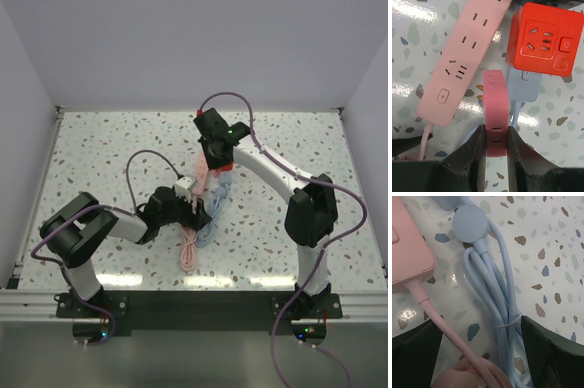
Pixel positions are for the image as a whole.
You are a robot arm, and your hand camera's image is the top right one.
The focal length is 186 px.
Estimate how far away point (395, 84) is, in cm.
25.4
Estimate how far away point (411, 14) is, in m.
0.229
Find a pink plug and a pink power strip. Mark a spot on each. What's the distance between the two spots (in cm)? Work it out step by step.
Pink plug: pixel (496, 103), depth: about 12.4 cm
Pink power strip: pixel (465, 54), depth: about 21.6 cm
Offset across the image: about 7.0 cm
Depth offset = 21.6 - 12.4 = 9.2 cm
Distance = sqrt(offset across the image^2 + depth offset^2) = sqrt(7.0^2 + 9.2^2) = 11.6 cm
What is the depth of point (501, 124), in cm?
13.2
